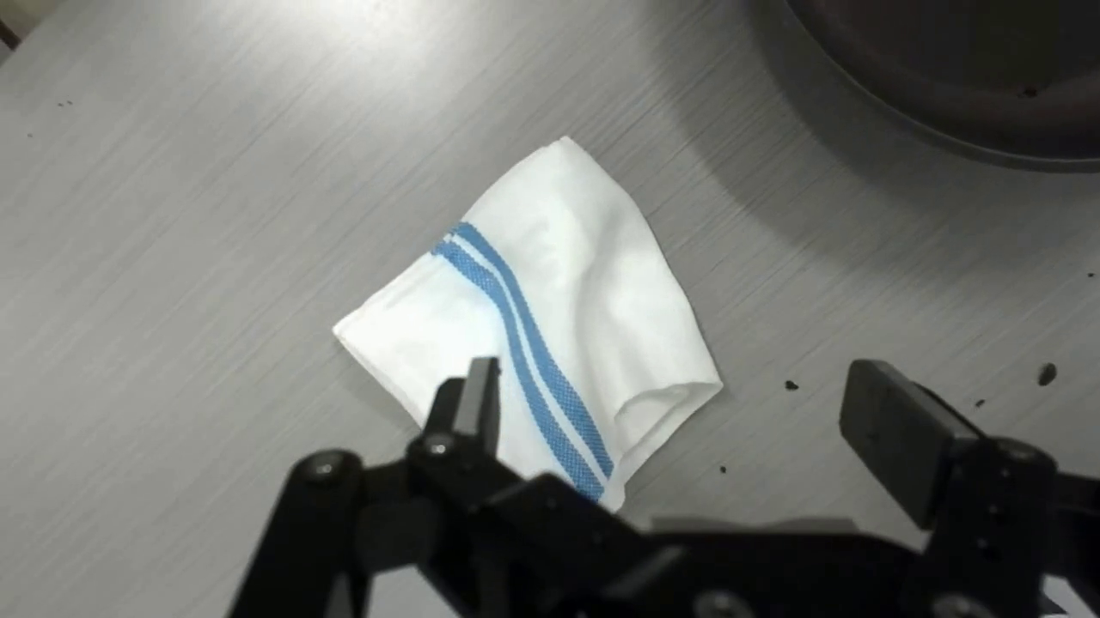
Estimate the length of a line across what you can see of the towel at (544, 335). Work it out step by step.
True size ≈ 16.0 cm
Edge pixels: (451, 231), (651, 454)
Size in the image = √((651 − 451)² + (454 − 231)²) = 300 px
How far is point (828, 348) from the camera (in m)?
0.33
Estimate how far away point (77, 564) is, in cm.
36.5
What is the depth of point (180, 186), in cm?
32.3
